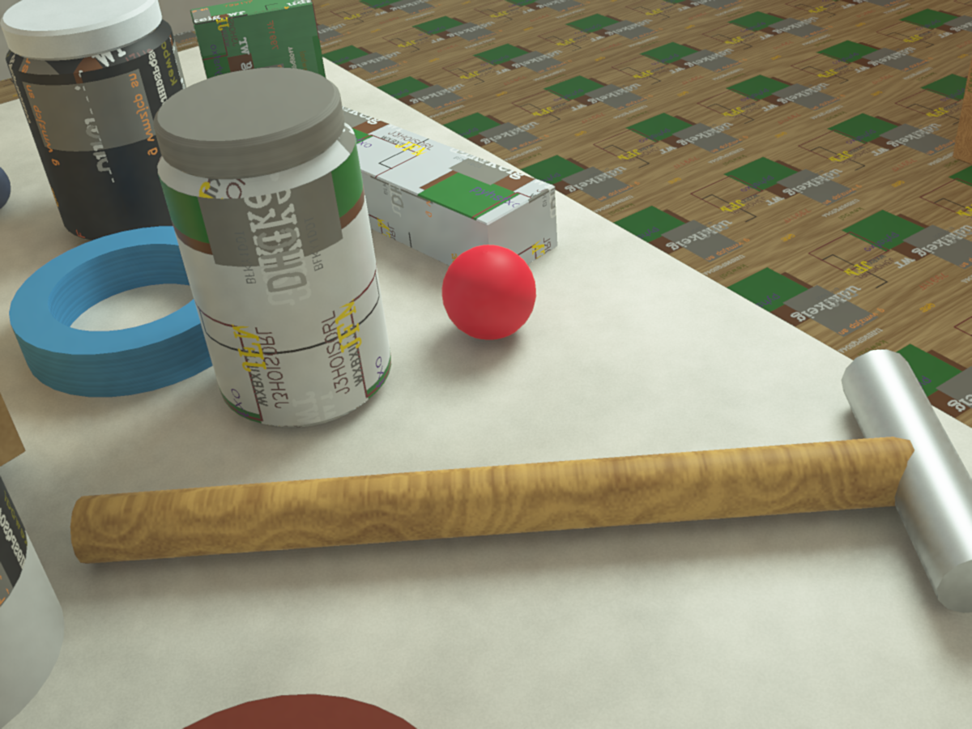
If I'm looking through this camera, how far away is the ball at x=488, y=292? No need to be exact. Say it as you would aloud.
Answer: forty-eight centimetres
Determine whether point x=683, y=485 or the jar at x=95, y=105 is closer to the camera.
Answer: point x=683, y=485
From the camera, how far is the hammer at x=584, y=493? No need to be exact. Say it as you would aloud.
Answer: thirty-nine centimetres
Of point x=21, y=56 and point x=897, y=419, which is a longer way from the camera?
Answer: point x=21, y=56
